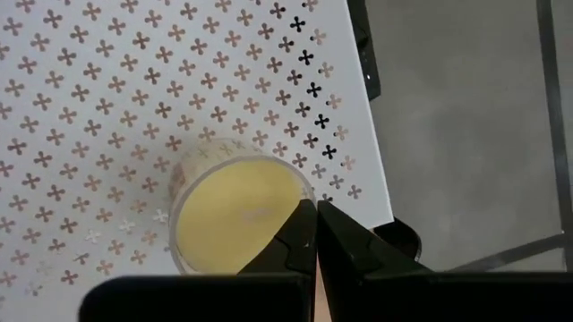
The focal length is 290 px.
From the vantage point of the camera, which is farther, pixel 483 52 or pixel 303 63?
pixel 483 52

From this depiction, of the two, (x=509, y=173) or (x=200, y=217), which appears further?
(x=509, y=173)

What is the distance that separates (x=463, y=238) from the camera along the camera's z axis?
1.373 meters

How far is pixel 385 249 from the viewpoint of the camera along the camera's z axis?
0.222ft

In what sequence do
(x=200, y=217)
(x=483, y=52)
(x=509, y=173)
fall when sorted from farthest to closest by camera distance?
(x=509, y=173)
(x=483, y=52)
(x=200, y=217)

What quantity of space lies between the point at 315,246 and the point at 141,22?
0.119 metres

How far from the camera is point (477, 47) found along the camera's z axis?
1.273 meters

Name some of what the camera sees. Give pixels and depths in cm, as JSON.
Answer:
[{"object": "yellow candle", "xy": [235, 213], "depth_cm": 12.0}]

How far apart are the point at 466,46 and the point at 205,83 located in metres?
1.472

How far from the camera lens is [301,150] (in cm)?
14.0

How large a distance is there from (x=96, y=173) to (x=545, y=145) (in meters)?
1.839

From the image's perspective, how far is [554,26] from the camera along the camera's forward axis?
1330mm

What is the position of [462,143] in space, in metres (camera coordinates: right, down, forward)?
(0.773, -0.094, 1.311)

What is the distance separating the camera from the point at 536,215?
143.8cm

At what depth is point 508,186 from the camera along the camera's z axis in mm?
1388

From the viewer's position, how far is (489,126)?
4.368ft

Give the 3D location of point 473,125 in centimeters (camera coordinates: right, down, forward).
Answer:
(82.5, -17.6, 131.3)
